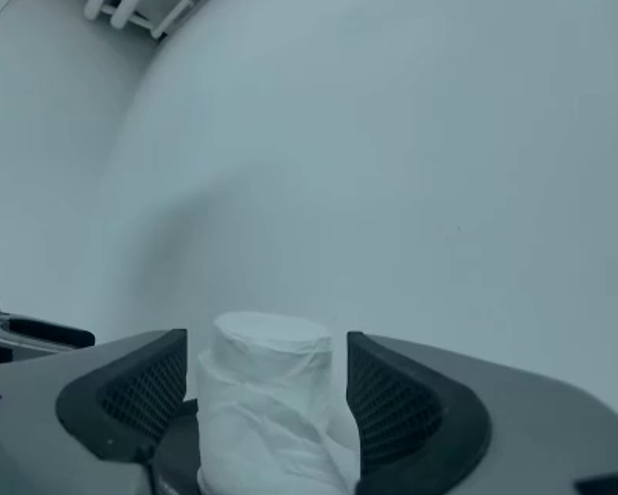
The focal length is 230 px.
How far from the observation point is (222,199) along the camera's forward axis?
0.284m

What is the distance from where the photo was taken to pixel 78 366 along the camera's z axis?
42mm

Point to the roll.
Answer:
[274,429]

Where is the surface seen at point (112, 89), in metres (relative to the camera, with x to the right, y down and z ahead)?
(-0.962, -0.796, 0.757)

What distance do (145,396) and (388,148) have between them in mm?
224

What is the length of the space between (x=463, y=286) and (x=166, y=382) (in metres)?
0.177

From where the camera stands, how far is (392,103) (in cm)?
19.6

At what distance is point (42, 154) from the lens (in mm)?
527

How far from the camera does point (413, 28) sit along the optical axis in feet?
0.633

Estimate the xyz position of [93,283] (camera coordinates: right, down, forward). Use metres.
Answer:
(-0.597, 0.122, 0.496)

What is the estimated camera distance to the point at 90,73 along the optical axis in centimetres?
64.3

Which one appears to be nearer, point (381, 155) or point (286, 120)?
point (381, 155)

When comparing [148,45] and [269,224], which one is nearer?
[269,224]

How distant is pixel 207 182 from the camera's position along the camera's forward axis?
0.309 m

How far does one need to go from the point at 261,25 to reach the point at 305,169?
1.289ft

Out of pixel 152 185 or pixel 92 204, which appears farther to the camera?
pixel 92 204

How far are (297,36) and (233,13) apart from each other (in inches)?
16.02

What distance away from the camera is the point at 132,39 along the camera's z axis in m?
0.794
